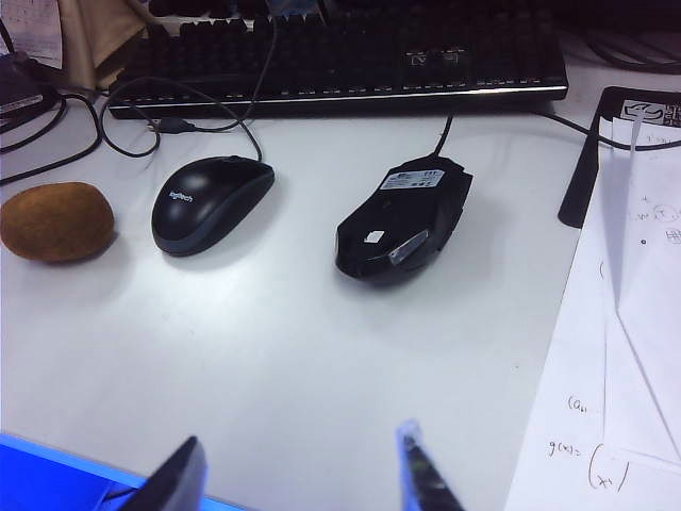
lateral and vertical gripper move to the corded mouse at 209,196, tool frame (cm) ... left 9 / down 6
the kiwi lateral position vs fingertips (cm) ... left 18
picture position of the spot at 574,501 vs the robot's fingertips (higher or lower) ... lower
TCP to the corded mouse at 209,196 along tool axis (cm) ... 25
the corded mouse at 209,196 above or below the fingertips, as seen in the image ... above
